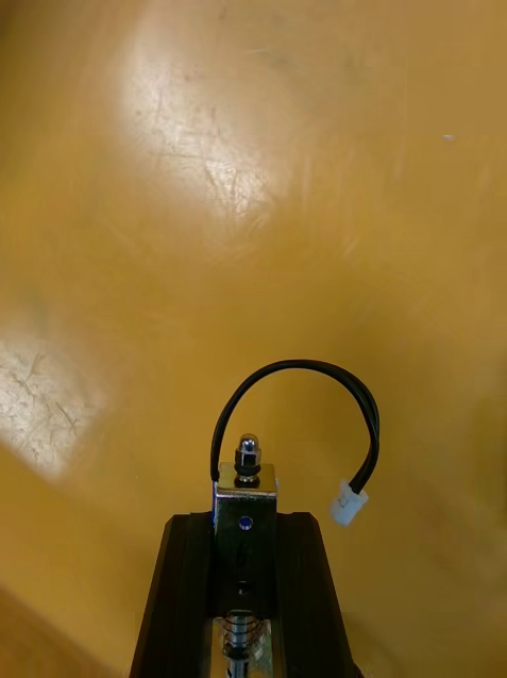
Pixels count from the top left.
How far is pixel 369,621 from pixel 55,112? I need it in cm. approximately 18.9 centimeters
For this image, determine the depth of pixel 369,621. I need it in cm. approximately 14.3 centimeters
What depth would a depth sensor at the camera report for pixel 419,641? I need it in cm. approximately 14.3 centimeters
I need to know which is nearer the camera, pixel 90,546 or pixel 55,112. pixel 55,112
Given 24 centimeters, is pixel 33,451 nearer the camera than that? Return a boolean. true
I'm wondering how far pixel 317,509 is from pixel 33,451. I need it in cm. approximately 9.7 centimeters
